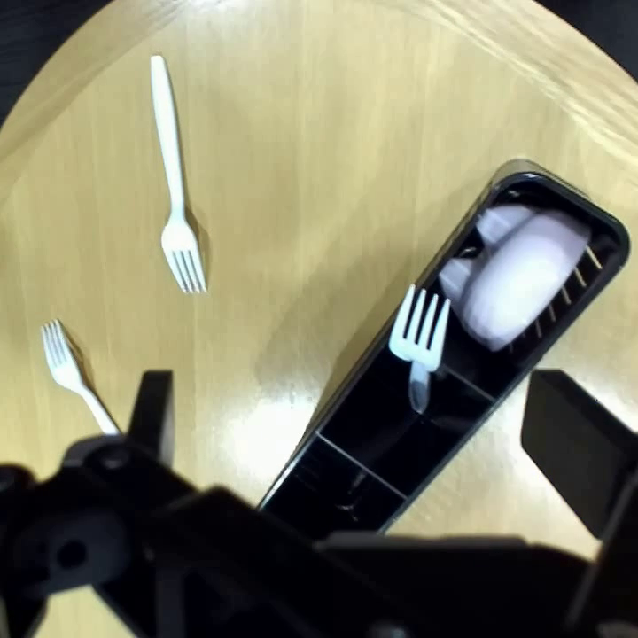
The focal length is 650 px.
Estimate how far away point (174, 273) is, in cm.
46.4
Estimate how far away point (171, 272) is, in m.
0.469
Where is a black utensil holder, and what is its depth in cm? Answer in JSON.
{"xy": [375, 448], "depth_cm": 35.0}
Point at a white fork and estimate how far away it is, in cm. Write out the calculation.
Position in the image: (178, 237)
Opposite edges: (150, 79), (189, 292)
Size in pixels = √((189 − 150)² + (292 − 79)²) = 217 px
Actual size ≈ 14.6 cm
Depth = focal length × actual size ÷ size in pixels = 650 × 14.6 ÷ 217 = 43.7 cm
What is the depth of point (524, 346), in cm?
29.8
